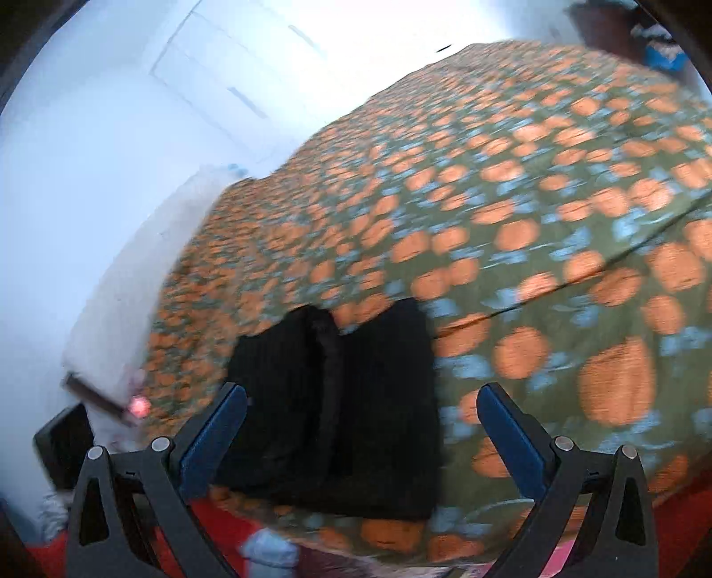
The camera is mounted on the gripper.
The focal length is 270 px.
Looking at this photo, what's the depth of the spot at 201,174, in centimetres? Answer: about 140.5 cm
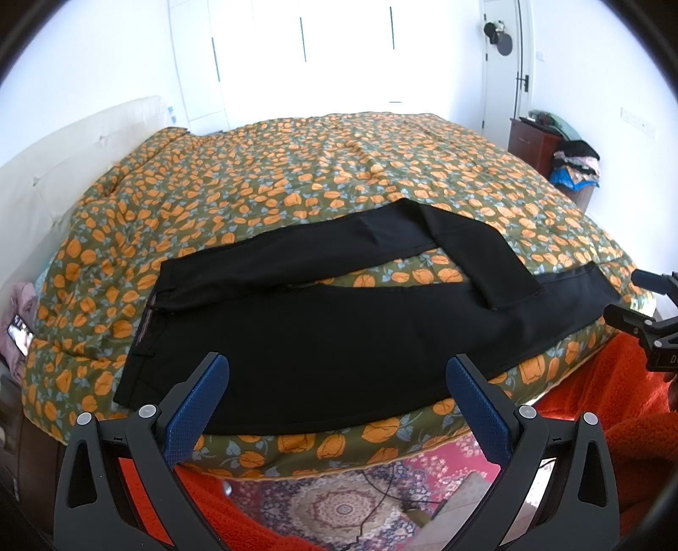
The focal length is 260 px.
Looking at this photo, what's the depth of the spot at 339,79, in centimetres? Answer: about 185.5 cm
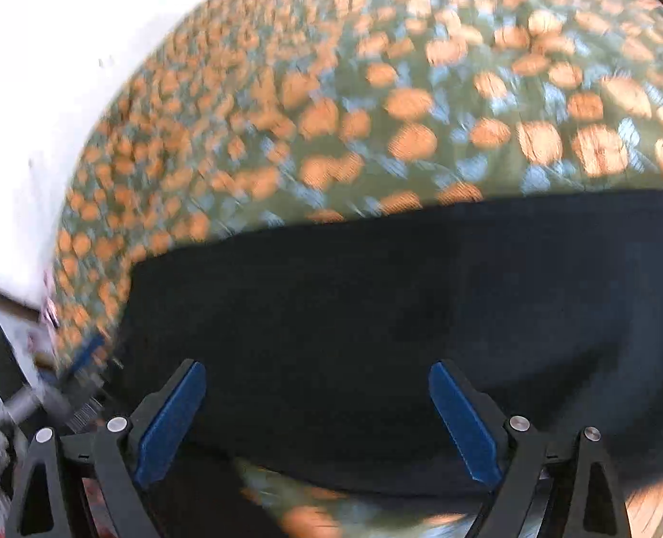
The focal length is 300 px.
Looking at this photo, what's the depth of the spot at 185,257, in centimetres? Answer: about 28.7 cm
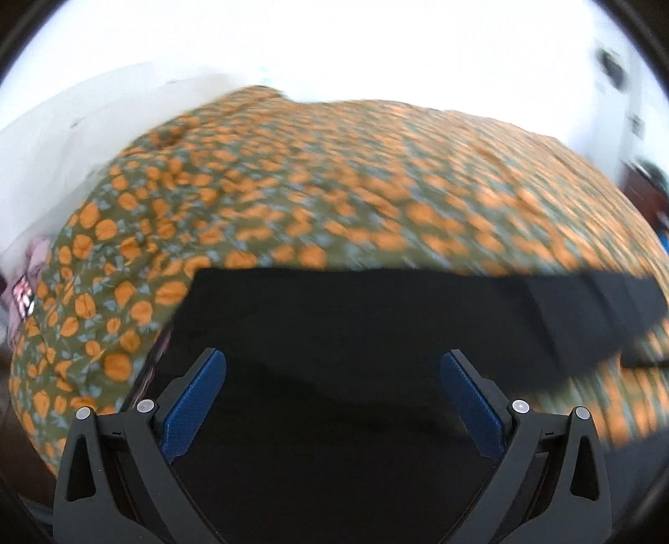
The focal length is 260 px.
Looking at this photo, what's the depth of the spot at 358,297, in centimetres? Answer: about 27.9 cm
